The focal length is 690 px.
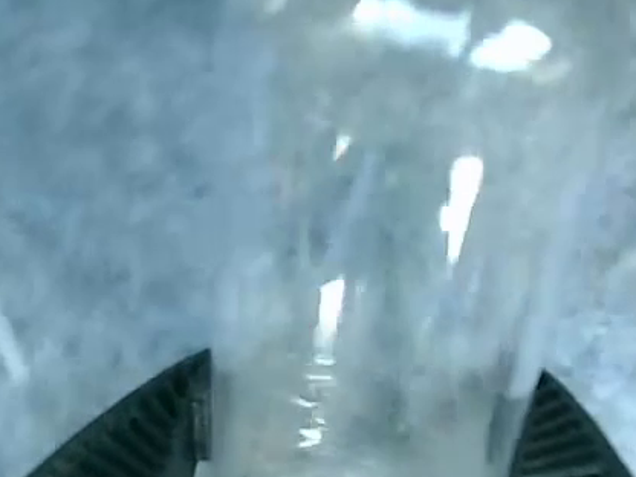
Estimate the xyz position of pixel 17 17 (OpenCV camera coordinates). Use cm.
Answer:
(-4.2, -3.1, 9.5)

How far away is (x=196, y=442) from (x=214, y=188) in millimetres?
41

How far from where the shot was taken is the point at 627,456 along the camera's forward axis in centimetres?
13.3

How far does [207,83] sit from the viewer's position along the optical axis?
10.0 cm

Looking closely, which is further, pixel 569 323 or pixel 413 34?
pixel 569 323

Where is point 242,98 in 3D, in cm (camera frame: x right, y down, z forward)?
(-1.1, -2.1, 10.1)

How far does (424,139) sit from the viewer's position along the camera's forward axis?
104 millimetres

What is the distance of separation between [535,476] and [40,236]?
0.274ft

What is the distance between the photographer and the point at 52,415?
13.1cm

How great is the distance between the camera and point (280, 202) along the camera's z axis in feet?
0.347

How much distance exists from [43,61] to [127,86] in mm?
12

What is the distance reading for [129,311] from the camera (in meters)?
0.119

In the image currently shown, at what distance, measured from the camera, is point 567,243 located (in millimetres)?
113

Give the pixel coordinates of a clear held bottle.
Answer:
[386, 259]

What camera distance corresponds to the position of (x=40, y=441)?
0.134 m

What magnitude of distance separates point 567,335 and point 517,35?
51mm
